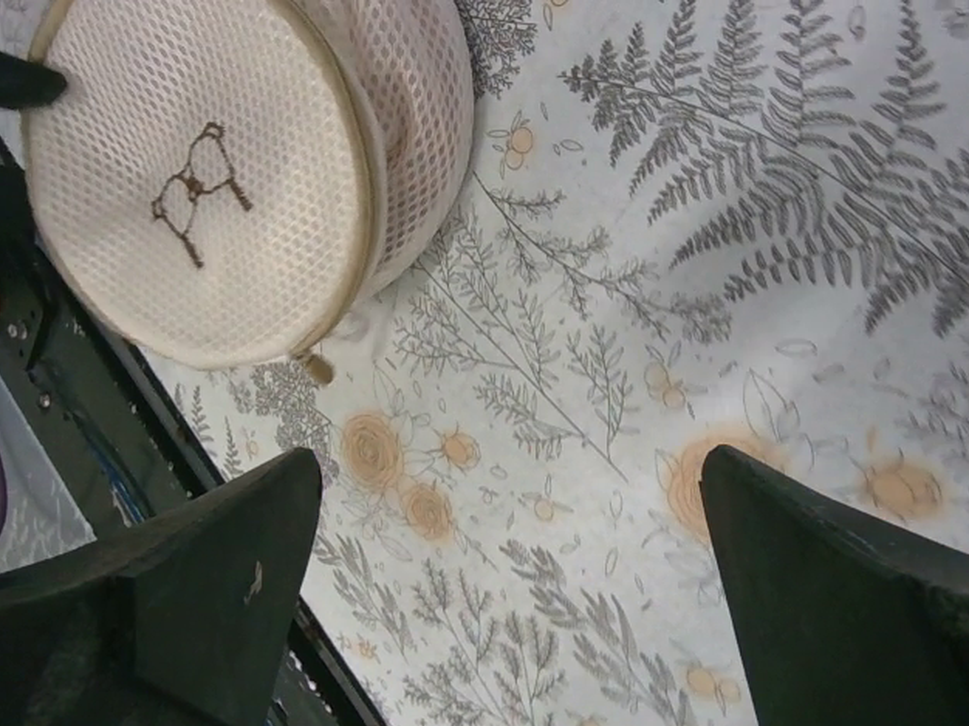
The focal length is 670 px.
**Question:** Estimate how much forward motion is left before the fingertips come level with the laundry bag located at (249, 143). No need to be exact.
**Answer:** 14 centimetres

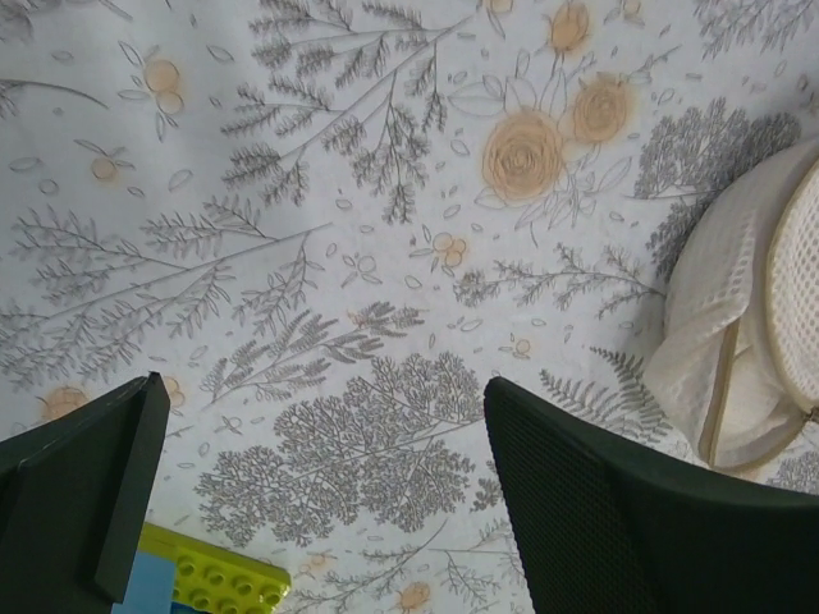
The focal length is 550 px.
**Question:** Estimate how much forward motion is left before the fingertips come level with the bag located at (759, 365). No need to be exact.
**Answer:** 7 centimetres

